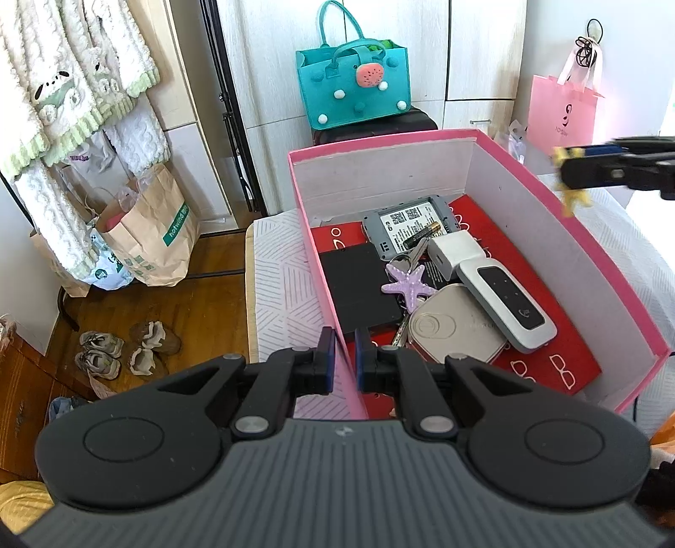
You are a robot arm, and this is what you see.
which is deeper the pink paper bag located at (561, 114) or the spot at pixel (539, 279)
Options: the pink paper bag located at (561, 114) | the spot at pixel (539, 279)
the pink paper bag located at (561, 114)
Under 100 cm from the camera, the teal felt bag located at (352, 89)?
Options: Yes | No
Yes
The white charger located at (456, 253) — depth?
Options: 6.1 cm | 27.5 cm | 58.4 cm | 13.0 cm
27.5 cm
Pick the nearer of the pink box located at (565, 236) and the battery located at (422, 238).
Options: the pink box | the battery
the pink box
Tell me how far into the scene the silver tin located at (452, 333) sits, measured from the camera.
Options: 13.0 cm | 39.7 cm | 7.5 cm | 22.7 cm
22.7 cm
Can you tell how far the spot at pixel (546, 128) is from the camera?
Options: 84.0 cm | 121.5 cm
84.0 cm
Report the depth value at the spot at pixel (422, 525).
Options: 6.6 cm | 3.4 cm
3.4 cm
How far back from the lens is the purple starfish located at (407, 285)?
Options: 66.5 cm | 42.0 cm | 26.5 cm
26.5 cm
